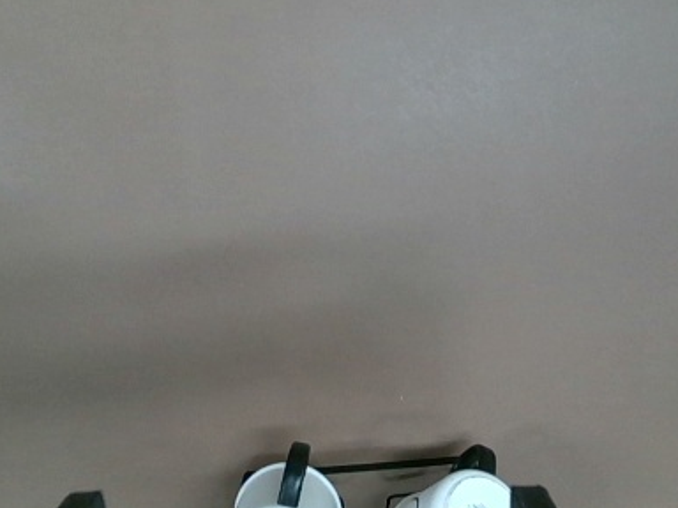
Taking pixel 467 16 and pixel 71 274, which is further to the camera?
pixel 71 274

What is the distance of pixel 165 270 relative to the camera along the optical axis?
2.064 feet

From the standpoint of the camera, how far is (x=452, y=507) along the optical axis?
49.3 centimetres

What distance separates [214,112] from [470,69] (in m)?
0.23

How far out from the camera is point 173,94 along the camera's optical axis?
60.6 centimetres

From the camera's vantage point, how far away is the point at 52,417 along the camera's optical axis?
65.0cm

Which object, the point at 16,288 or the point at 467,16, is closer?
the point at 467,16

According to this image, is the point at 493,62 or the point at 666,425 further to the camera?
the point at 666,425

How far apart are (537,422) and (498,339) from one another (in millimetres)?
90

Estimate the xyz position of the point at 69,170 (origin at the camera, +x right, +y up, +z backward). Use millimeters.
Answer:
(-242, 76, -619)

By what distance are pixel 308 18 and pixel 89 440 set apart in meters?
0.44

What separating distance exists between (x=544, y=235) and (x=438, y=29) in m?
0.21

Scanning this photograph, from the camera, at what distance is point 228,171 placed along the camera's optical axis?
0.61 m

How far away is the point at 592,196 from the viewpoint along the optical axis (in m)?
0.61

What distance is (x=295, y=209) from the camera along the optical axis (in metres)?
0.62

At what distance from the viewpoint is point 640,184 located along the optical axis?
605mm

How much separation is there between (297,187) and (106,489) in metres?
0.34

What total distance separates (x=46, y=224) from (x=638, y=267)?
0.54 metres

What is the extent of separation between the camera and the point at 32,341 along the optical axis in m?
0.64

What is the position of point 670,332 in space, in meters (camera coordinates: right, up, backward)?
(0.307, -0.073, -0.623)

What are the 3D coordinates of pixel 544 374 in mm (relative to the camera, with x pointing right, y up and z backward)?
(192, -113, -632)
